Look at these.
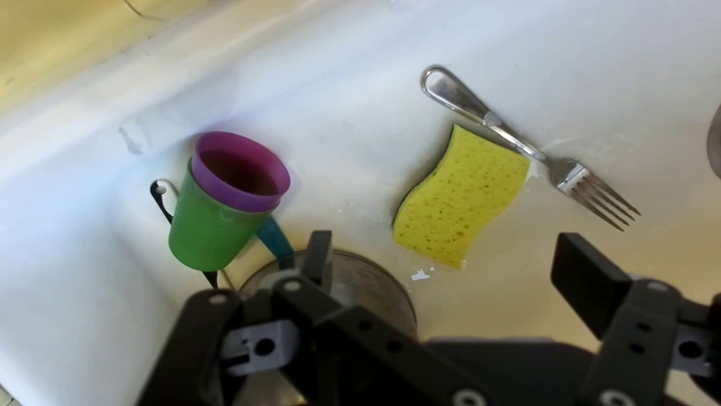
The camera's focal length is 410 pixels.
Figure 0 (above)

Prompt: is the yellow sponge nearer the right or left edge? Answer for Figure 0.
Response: Right

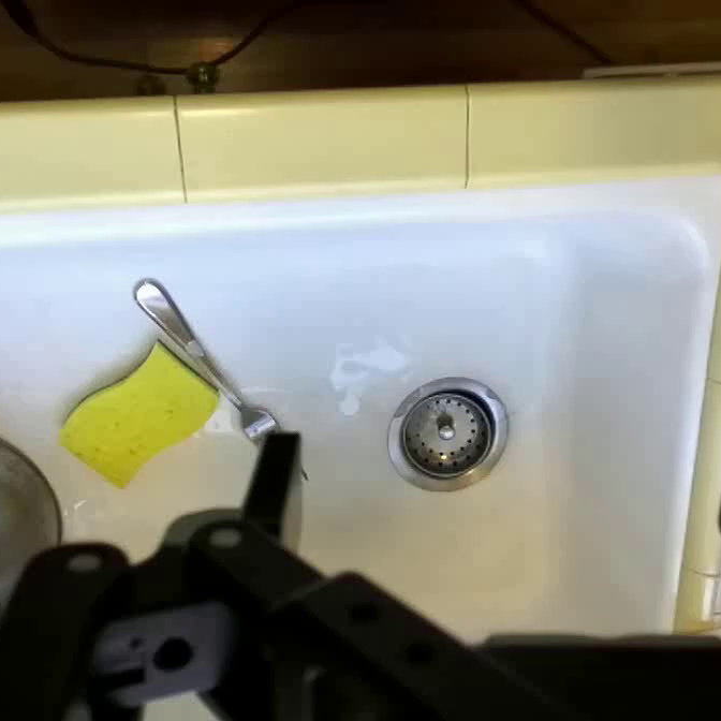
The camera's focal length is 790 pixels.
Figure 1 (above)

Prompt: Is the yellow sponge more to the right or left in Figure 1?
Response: Left

